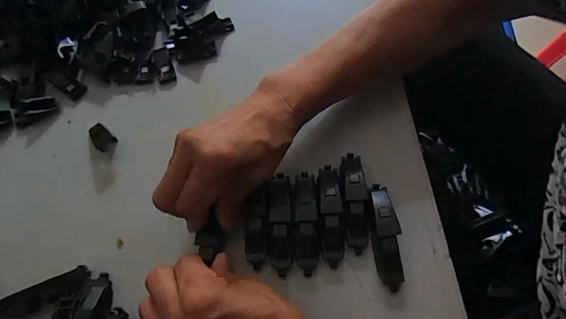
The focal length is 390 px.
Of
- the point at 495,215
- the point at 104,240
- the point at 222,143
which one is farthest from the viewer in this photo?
the point at 495,215

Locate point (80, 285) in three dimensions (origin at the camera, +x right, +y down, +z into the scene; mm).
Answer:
(-158, 98, 302)

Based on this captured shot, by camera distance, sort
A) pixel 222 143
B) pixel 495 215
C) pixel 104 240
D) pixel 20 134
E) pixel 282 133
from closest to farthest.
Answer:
1. pixel 222 143
2. pixel 282 133
3. pixel 104 240
4. pixel 20 134
5. pixel 495 215

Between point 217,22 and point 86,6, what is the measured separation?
13.5 centimetres

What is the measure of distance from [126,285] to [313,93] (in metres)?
0.21

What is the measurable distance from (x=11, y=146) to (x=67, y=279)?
15.6cm

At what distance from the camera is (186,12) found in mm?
416

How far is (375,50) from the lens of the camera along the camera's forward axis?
0.31m

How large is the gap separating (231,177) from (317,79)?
104 millimetres

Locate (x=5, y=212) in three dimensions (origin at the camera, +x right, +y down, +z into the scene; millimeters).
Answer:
(-245, 47, 342)

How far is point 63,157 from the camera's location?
1.188 feet

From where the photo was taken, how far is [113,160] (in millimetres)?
359

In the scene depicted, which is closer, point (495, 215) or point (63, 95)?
point (63, 95)

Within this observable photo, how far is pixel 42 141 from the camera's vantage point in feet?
1.22

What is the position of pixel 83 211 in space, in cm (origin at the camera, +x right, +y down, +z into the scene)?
(-17.5, 4.5, 33.9)

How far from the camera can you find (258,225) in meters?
0.30

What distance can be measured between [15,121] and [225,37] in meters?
0.22

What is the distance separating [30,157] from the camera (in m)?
0.36

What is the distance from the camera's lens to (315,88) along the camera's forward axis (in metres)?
0.30

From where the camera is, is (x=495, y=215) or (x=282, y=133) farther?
(x=495, y=215)

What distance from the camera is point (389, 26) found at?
0.31m

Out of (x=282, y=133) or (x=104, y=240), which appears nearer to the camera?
(x=282, y=133)

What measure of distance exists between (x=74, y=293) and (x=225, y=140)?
0.17 m
